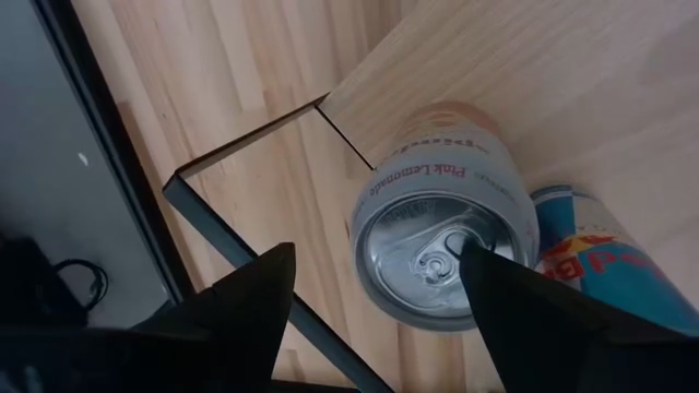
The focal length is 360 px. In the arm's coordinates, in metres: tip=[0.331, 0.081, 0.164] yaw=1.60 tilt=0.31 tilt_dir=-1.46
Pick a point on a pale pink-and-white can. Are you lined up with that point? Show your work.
Pale pink-and-white can: pixel (443, 257)
Spot straight below the gripper: (391, 245)
Offset right in the picture ≈ 0.018 m
Offset up in the picture ≈ -0.003 m
Picture right, in the arm's axes = (cos(yaw), sin(yaw)) = (cos(1.60), sin(1.60)) = (-0.029, 1.000)
Picture up, in the arm's axes = (-sin(yaw), cos(yaw)) = (-1.000, -0.029)
Move = offset right × picture right + offset up × picture up = 0.018 × (-0.029, 1.000) + (-0.003) × (-1.000, -0.029) = (0.002, 0.018) m
Goal = tip + move = (0.331, 0.081) + (0.002, 0.018) = (0.333, 0.099) m
Length of the move = √(0.002² + 0.018²) = 0.018 m
Lined up (within 0.02 m)? 0.018 < 0.02, so yes
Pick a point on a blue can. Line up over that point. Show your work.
Blue can: pixel (596, 268)
Spot straight below the gripper: (391, 245)
Offset right in the picture ≈ 0.076 m
Offset up in the picture ≈ -0.018 m
Picture right, in the arm's axes = (cos(yaw), sin(yaw)) = (cos(1.60), sin(1.60)) = (-0.029, 1.000)
Picture up, in the arm's axes = (-sin(yaw), cos(yaw)) = (-1.000, -0.029)
Move = offset right × picture right + offset up × picture up = 0.076 × (-0.029, 1.000) + (-0.018) × (-1.000, -0.029) = (0.016, 0.077) m
Goal = tip + move = (0.331, 0.081) + (0.016, 0.077) = (0.347, 0.158) m
Length of the move = √(0.016² + 0.077²) = 0.079 m
Lined up already (within 0.02 m)? 0.079 ≥ 0.02, so no
